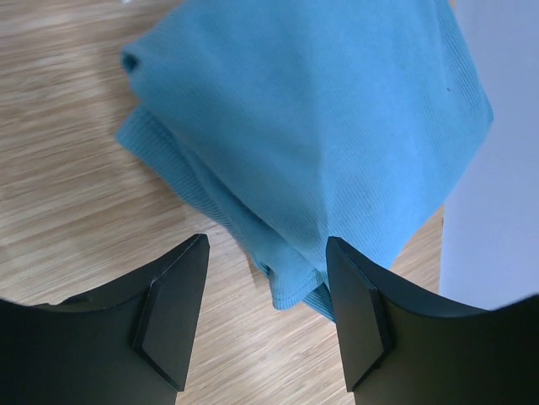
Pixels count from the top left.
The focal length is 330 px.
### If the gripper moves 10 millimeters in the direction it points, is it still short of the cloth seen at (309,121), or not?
yes

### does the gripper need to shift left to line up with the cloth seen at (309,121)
no

